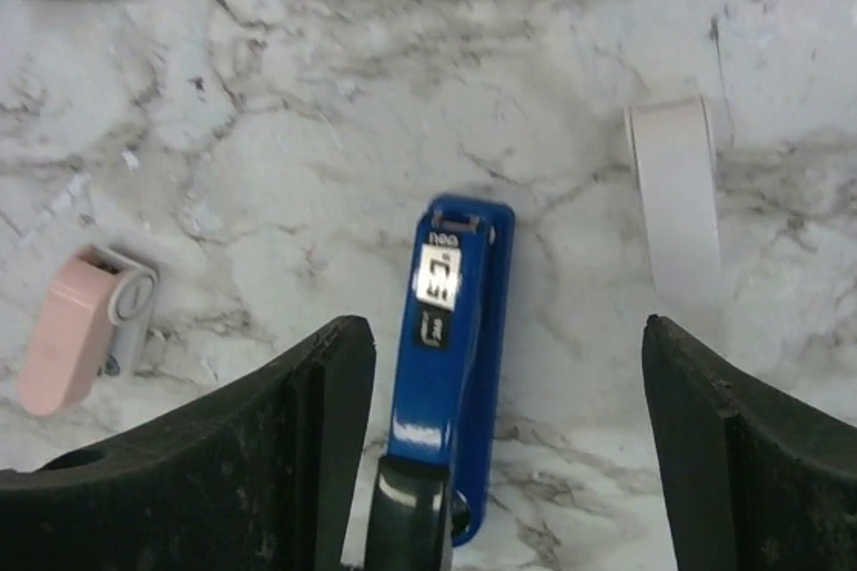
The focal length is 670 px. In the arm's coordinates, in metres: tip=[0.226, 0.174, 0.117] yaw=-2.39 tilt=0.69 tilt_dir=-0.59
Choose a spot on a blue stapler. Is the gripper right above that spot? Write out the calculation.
Blue stapler: pixel (432, 473)
Going straight down, the gripper lands at: (568, 241)
Error right in the image ≈ -0.039 m
Error up in the image ≈ -0.069 m
Image right, in the arm's axes = (cos(yaw), sin(yaw)) = (cos(-2.39), sin(-2.39)) = (-0.731, -0.683)
Image up, in the arm's axes = (-sin(yaw), cos(yaw)) = (0.683, -0.731)
Move = error right × image right + error up × image up = -0.039 × (-0.731, -0.683) + (-0.069) × (0.683, -0.731) = (-0.019, 0.077) m
Goal = tip + move = (0.226, 0.174) + (-0.019, 0.077) = (0.207, 0.251) m
Distance to move = √((-0.019)² + 0.077²) = 0.079 m
Lined up (within 0.02 m)? 0.079 ≥ 0.02, so no
